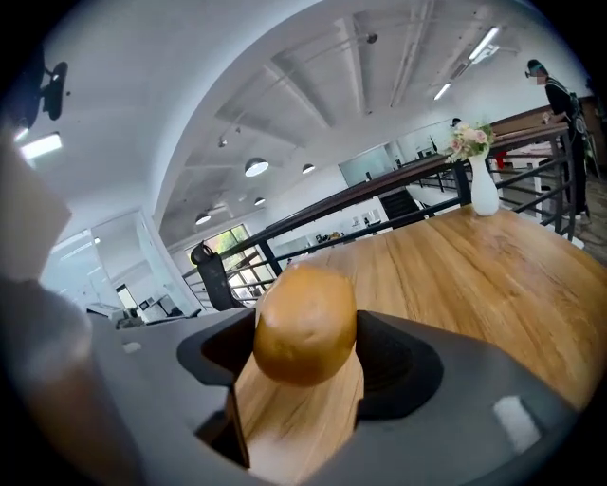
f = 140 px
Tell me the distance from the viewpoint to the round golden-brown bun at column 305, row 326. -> 0.07 metres
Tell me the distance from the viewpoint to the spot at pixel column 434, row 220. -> 0.45 metres
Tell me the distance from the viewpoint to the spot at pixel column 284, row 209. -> 7.27 metres
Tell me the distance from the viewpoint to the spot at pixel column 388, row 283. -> 0.32 metres
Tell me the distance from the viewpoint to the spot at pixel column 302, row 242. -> 6.73 metres
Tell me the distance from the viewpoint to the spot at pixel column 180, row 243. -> 4.39 metres
